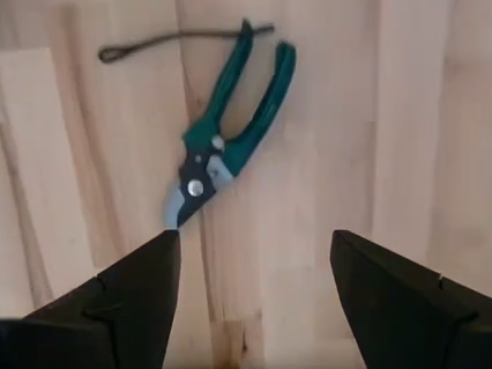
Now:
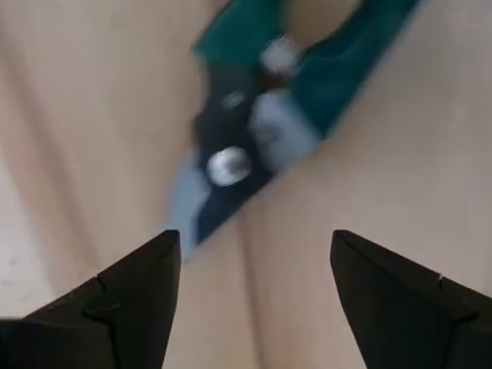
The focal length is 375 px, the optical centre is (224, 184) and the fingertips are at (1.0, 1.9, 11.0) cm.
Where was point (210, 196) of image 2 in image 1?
[186, 201]
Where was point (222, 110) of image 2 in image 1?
[192, 163]
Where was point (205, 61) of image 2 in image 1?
[185, 143]
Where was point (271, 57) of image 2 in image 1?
[214, 142]
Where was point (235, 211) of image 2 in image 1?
[197, 209]
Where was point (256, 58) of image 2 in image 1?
[208, 142]
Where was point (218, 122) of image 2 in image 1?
[191, 167]
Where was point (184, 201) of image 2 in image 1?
[174, 204]
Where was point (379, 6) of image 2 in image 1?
[255, 125]
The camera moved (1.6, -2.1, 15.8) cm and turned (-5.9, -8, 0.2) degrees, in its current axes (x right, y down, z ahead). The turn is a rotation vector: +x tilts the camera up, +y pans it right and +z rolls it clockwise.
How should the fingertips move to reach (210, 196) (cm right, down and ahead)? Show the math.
Same point in image 1: (186, 201)
Lens distortion: small
Corrected for the turn = (186, 201) rotated by (5.9, 8, -0.2) degrees = (239, 162)
Parallax in y = 162 − 196 = -34 px
Pixels from centre = 162 − 184 = -22 px
Depth = (focal length × move down − pixels from centre × move ahead) / parallax = (375 × (-2.1) − (-22) × 15.8) / (-34) = (-787.5 − (-347.6)) / (-34) = -439.9 / (-34) = 12.9 cm
Right of the camera = (x − centre x) × depth / focal length = (210 − 224) × 12.9 / 375 = -0.5 cm
Down from the camera = (y − centre y) × depth / focal length = (196 − 184) × 12.9 / 375 = 0.4 cm
Offset = (right, down, depth) − fingertips = (-0.5, 0.4, 12.9) − (1.0, 1.9, 11.0) = (-1.5, -1.5, 1.9) cm
Would closing now pinch that exact spot? no
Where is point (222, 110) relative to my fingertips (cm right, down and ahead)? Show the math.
Same point in image 1: (192, 163)
Lens distortion: small, but the shift is too small to rely on once the turn is undone
Depth ≈ 12.8 cm
Right of the camera = (x − centre x) × depth / focal length = (222 − 224) × 12.8 / 375 = -0.1 cm
Down from the camera = (y − centre y) × depth / focal length = (110 − 184) × 12.8 / 375 = -2.5 cm
Offset = (right, down, depth) − fingertips = (-0.1, -2.5, 12.8) − (1.0, 1.9, 11.0) = (-1.1, -4.4, 1.8) cm
Would closing now pinch that exact spot? no
